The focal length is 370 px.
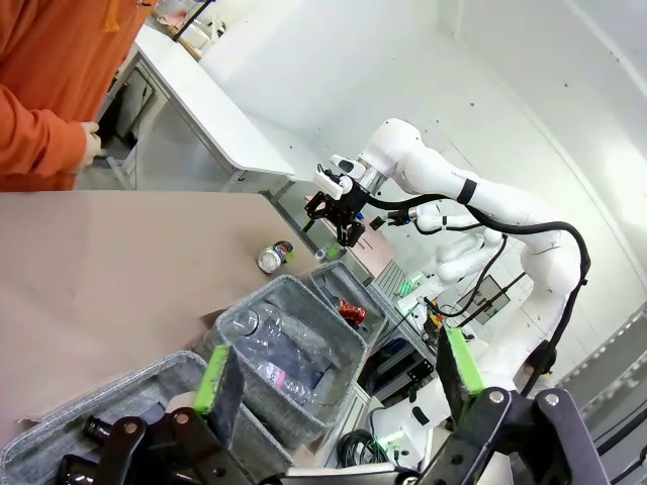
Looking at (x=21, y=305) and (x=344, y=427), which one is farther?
(x=344, y=427)

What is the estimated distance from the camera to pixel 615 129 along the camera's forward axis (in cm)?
231.9

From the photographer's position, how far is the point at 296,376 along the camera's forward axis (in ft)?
2.116

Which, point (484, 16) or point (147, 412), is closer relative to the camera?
point (147, 412)

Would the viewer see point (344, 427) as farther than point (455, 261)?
No

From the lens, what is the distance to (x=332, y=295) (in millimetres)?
1017

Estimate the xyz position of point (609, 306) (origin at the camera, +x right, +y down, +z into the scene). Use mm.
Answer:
(2942, 606, 2925)

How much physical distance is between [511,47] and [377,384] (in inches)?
117.56

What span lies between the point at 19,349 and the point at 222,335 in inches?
10.33

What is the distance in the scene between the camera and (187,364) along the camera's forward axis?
40.0 cm

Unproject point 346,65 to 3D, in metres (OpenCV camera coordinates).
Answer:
(0.190, -1.516, 2.782)

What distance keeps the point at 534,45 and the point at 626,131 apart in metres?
1.089

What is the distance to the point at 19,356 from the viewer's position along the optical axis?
0.284 m

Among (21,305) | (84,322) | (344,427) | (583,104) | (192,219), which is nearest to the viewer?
(21,305)

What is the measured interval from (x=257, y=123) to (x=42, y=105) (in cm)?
223.9

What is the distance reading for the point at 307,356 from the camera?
2.350 feet

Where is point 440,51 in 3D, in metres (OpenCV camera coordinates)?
(1.143, -1.926, 3.105)

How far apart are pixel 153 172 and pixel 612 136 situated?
11.863 ft

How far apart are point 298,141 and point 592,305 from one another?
334.0 centimetres

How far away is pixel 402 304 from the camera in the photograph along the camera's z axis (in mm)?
2168

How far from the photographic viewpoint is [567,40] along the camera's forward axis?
83.97 inches

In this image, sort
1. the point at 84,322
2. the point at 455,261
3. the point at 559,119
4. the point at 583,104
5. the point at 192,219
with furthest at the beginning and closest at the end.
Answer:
the point at 559,119 → the point at 583,104 → the point at 455,261 → the point at 192,219 → the point at 84,322

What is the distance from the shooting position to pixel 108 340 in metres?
0.402
